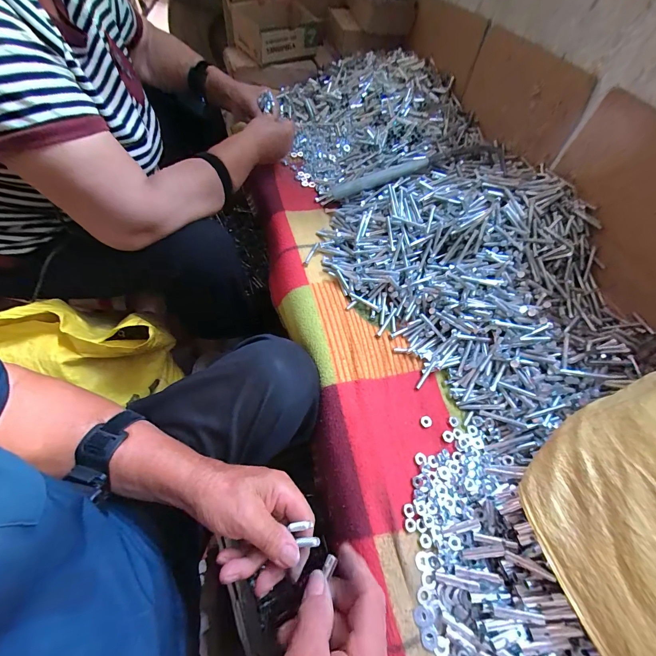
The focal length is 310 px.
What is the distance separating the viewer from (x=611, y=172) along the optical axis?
46.6cm

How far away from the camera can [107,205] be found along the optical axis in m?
0.398

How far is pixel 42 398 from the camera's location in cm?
32.2

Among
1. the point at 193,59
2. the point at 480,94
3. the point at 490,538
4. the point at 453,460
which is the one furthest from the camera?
the point at 193,59

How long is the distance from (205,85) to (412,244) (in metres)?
0.619

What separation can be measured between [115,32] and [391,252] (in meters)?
0.667

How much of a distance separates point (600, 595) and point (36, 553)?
44.6 cm

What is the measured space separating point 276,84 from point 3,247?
751mm

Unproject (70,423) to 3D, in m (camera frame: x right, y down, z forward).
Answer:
(-0.260, 0.096, 0.311)

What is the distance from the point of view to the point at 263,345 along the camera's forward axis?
40.1cm

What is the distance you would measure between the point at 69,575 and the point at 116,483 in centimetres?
8.7

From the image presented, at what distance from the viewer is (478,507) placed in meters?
0.374

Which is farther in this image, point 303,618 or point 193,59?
point 193,59

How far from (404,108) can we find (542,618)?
2.650 feet

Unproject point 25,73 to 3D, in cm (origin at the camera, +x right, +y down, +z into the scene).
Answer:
(-32.1, -27.0, 32.1)

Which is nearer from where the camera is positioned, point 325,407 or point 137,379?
point 325,407

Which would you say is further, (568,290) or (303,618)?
(568,290)

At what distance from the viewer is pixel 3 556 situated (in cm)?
19.4

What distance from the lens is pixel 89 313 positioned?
685mm

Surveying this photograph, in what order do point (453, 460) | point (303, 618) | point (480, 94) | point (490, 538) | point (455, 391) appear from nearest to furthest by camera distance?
point (303, 618)
point (490, 538)
point (453, 460)
point (455, 391)
point (480, 94)

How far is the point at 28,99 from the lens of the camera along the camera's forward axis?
326 mm

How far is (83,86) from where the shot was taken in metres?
0.389

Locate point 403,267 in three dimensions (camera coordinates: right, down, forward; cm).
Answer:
(12.5, -10.1, 51.3)
